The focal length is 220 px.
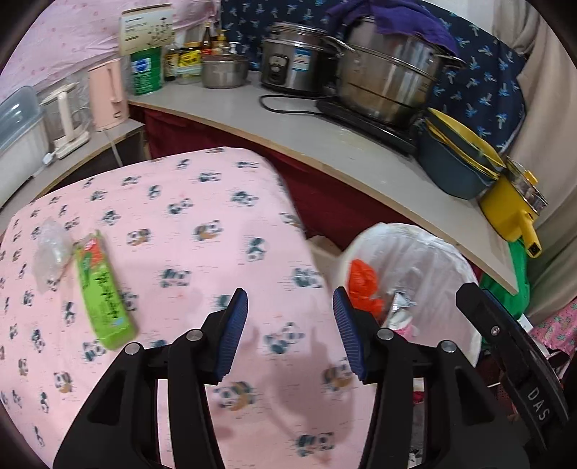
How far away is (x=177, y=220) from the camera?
0.918ft

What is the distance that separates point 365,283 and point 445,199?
0.29m

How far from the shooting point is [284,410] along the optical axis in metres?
0.16

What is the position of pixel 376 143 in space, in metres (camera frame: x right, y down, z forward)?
(0.216, -0.225, 0.487)

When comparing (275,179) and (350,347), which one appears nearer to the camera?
(350,347)

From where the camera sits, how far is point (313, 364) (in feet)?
0.61

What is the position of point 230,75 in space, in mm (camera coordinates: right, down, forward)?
(-199, -535, 591)

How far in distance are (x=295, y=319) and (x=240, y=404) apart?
4.09 inches

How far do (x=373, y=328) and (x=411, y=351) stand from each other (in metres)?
0.02

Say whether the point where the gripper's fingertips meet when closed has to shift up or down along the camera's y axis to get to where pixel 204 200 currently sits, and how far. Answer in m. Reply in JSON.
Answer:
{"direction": "up", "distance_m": 0.085}

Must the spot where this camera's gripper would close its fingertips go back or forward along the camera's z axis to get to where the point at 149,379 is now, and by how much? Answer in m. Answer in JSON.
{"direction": "back", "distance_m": 0.073}

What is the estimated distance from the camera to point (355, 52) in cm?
36.4

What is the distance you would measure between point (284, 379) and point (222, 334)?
5.47 inches

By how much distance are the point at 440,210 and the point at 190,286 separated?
1.422 ft

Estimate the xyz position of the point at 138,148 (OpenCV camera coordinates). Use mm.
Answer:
(-497, -284, 569)

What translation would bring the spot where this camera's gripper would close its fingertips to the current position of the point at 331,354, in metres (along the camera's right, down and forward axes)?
(0.043, 0.085, 0.065)

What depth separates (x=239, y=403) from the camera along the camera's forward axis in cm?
15.5

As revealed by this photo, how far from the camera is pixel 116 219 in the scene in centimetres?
26.2

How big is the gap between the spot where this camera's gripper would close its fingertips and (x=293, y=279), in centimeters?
11.5

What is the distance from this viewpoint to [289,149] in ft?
1.27

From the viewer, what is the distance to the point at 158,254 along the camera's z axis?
0.24 meters

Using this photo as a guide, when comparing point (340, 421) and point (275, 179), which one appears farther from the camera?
point (275, 179)

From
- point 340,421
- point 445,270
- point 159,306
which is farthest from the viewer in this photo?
point 445,270

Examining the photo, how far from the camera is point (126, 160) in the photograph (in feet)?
1.79

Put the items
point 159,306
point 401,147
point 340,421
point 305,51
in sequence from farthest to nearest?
point 305,51
point 401,147
point 159,306
point 340,421

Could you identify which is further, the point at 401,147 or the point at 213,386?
the point at 401,147
